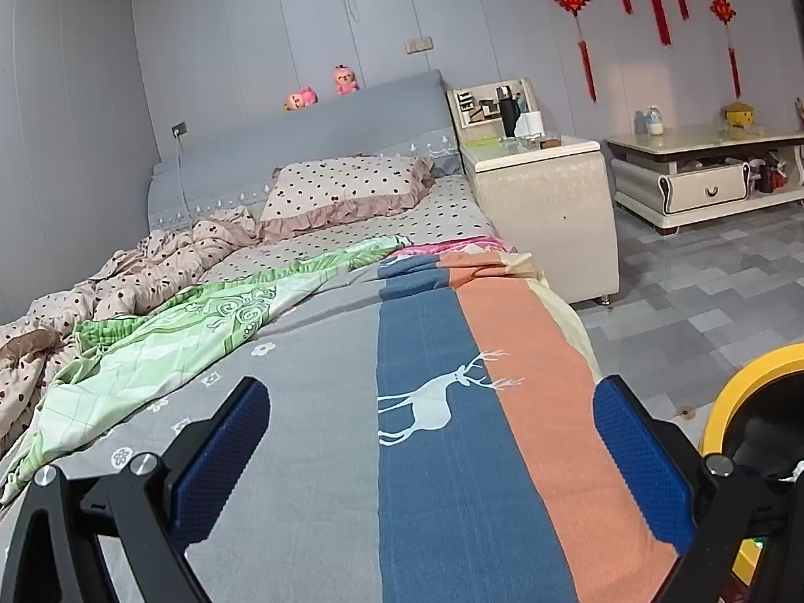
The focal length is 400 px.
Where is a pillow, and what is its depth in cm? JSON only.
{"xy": [333, 191], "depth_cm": 173.3}
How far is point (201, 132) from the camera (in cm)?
233.2
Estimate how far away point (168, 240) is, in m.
1.71
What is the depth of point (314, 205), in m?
1.71
